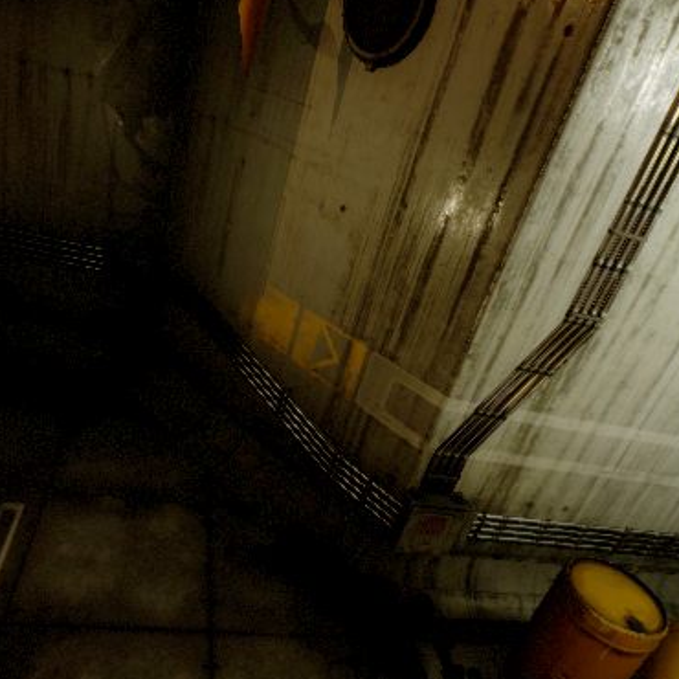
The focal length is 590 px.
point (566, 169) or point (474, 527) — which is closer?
point (566, 169)

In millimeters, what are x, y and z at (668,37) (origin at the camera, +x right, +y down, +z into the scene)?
(1983, -1796, 3855)

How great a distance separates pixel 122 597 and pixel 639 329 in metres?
4.63

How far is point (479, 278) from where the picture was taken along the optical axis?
14.5 ft

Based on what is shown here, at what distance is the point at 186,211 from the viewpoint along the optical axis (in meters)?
6.68

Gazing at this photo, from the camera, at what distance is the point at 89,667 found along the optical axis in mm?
3837

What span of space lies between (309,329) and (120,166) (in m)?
3.05

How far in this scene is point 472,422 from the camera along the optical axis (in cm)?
480

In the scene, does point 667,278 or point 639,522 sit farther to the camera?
point 639,522

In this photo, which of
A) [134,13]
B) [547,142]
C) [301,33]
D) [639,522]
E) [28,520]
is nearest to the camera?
[547,142]

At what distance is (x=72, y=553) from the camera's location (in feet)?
15.4

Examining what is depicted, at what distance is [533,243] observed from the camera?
4.25m

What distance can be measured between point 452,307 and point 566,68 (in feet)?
5.50

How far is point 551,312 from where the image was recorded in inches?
178

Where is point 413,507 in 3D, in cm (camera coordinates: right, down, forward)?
(62, 143, 485)

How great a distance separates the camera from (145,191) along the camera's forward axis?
22.5ft

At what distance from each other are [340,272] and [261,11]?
203 centimetres

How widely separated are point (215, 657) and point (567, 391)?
350cm

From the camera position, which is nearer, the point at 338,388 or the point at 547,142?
the point at 547,142

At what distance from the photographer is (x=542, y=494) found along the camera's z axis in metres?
5.36

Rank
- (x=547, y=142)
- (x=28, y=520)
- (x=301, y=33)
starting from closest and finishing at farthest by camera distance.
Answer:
(x=547, y=142)
(x=28, y=520)
(x=301, y=33)

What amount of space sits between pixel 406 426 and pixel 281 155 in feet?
9.03

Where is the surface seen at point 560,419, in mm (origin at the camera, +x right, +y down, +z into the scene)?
(1862, 702, 5010)
